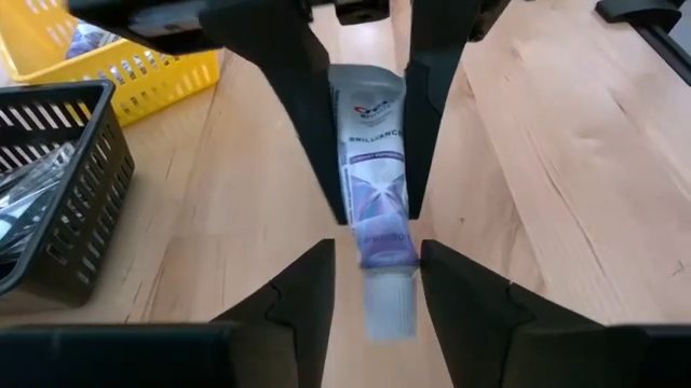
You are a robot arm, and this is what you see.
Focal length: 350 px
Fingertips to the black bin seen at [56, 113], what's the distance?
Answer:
Approximately 188 millimetres
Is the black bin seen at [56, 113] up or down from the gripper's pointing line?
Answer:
Up
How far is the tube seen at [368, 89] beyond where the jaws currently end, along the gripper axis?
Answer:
Approximately 26 millimetres
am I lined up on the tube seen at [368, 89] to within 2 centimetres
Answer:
No
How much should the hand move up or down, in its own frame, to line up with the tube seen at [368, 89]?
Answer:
Up 49 millimetres
